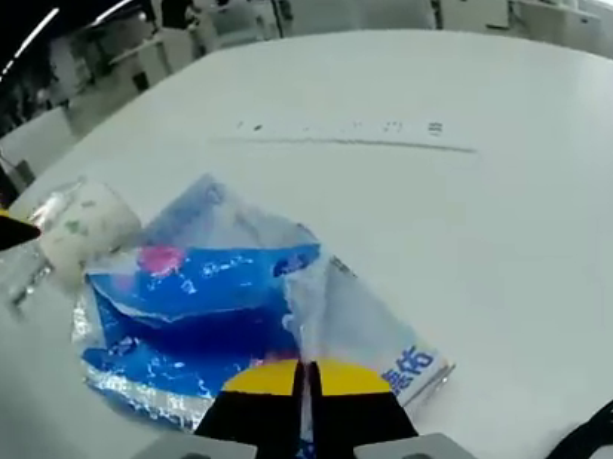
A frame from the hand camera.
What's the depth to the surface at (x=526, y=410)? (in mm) approximately 103 millimeters
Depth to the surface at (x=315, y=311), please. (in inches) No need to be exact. approximately 5 inches
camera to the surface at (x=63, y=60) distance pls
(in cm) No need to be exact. approximately 329 centimeters
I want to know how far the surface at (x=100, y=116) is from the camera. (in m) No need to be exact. approximately 3.73 meters
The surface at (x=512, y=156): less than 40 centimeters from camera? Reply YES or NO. YES
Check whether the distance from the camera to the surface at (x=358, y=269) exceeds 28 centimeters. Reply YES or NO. NO
